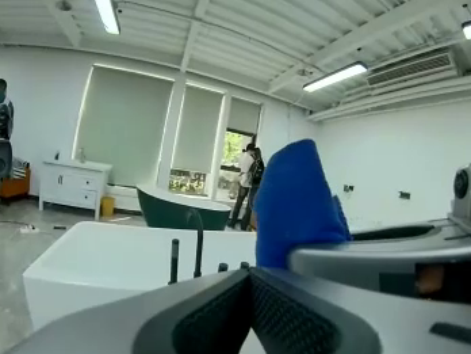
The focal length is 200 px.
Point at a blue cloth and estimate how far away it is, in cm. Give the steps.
Position in the image: (298, 210)
Endpoints: (256, 219), (329, 189)
Size in the image = √((329 - 256)² + (219 - 189)²) = 79 px
Real size ≈ 5.1 cm
Distance from the camera = focal length · real size / size in the image = 200 · 5.1 / 79 = 12.9 cm
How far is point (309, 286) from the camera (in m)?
0.078
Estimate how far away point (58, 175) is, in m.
2.320
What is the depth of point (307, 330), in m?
0.060
